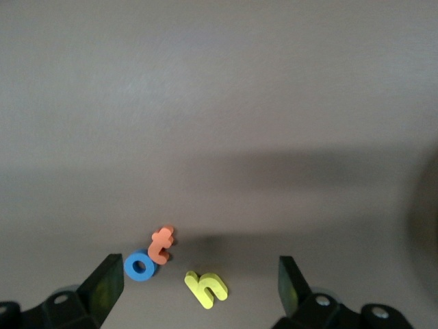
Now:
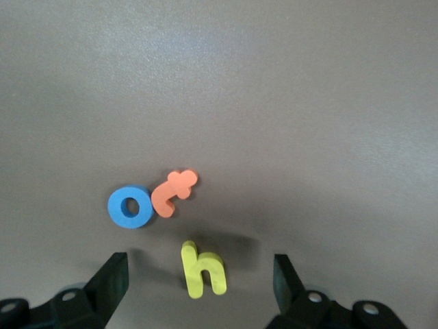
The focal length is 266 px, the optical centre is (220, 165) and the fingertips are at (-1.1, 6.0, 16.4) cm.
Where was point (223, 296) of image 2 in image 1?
[228, 299]
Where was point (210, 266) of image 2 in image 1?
[208, 284]
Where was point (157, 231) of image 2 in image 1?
[165, 273]
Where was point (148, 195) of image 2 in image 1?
[146, 255]
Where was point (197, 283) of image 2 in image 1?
[205, 298]
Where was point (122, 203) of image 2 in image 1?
[133, 266]
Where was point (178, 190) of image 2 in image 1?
[163, 244]
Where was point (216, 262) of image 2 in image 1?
[211, 279]
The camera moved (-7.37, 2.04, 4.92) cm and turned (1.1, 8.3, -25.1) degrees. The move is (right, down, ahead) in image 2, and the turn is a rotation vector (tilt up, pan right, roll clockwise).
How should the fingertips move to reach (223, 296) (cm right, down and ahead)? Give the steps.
In image 1: (228, 299)
Lens distortion: small
Without the rotation = (228, 299) rotated by (-1.1, -8.3, 25.1) degrees = (130, 290)
Shift in x = 130 − 223 = -93 px
Pixels from centre = 130 − 220 = -90 px
Depth = (focal length × move right − pixels from centre × move ahead) ÷ shift = (266 × (-7.37) − (-90) × 4.92) ÷ (-93) = (-1960.42 − (-442.8)) ÷ (-93) = -1517.62 ÷ (-93) = 16.3 cm
Right of the camera = (x − centre x) × depth ÷ focal length = (223 − 220) × 16.3 ÷ 266 = 0.2 cm
Down from the camera = (y − centre y) × depth ÷ focal length = (296 − 165) × 16.3 ÷ 266 = 8.0 cm
From the fingertips = (right, down, depth) − fingertips = (0.2, 8.0, 16.3) − (-1.1, 6.0, 16.4) = (1.3, 2.0, -0.1) cm
Between the fingers? no
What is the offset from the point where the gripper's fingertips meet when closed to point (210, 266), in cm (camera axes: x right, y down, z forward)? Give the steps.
In image 1: (208, 284)
Lens distortion: small
Without the rotation = (208, 284) rotated by (-1.1, -8.3, 25.1) degrees = (117, 268)
Shift in x = 117 − 210 = -93 px
Pixels from centre = 117 − 220 = -103 px
Depth = (focal length × move right − pixels from centre × move ahead) ÷ shift = (266 × (-7.37) − (-103) × 4.92) ÷ (-93) = (-1960.42 − (-506.76)) ÷ (-93) = -1453.66 ÷ (-93) = 15.6 cm
Right of the camera = (x − centre x) × depth ÷ focal length = (210 − 220) × 15.6 ÷ 266 = -0.6 cm
Down from the camera = (y − centre y) × depth ÷ focal length = (266 − 165) × 15.6 ÷ 266 = 5.9 cm
From the fingertips = (right, down, depth) − fingertips = (-0.6, 5.9, 15.6) − (-1.1, 6.0, 16.4) = (0.5, -0.1, -0.8) cm
Between the fingers? yes
